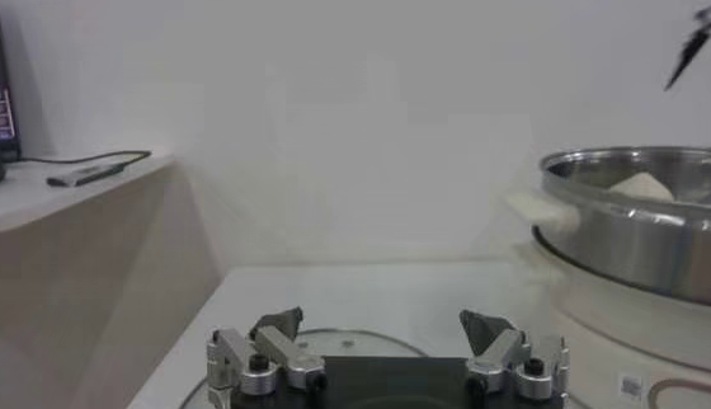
Query: Which is closer to where the photo was taken from, the point at (x=696, y=263) or the point at (x=164, y=74)?
Result: point at (x=696, y=263)
Query: Which is closer to where the photo was taken from, the point at (x=197, y=304) or the point at (x=358, y=36)?
Result: point at (x=358, y=36)
Query: Which is closer to where the photo was taken from, the point at (x=53, y=396) or the point at (x=45, y=106)?
Result: point at (x=45, y=106)
Query: What depth would a depth sensor at the camera report for the point at (x=128, y=210), in centimetres?
Result: 74.3
Query: How far is the point at (x=197, y=304) away from the point at (x=358, y=36), in centimetres?
Result: 55.1
Query: Roughly how far is the point at (x=128, y=210) from the point at (x=164, y=74) in the actual scene, in centimetres?
Result: 24.5
